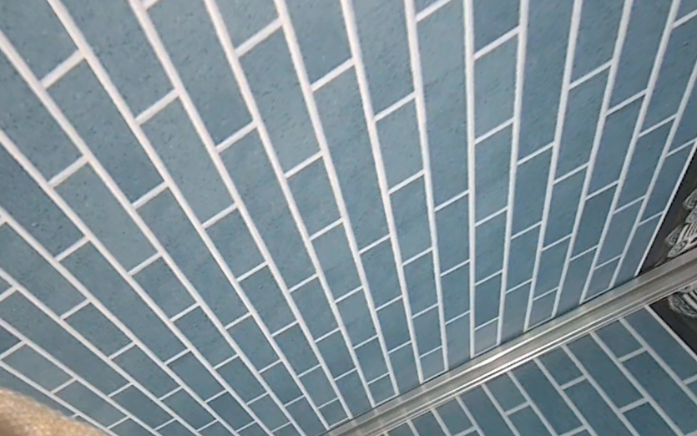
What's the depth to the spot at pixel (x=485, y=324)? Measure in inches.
35.3 in.
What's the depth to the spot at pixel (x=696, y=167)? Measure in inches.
32.6 in.
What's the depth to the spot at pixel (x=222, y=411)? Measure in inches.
29.0 in.
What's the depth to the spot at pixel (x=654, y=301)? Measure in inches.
38.8 in.
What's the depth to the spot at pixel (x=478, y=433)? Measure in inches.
36.2 in.
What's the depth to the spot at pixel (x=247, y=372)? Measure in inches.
27.4 in.
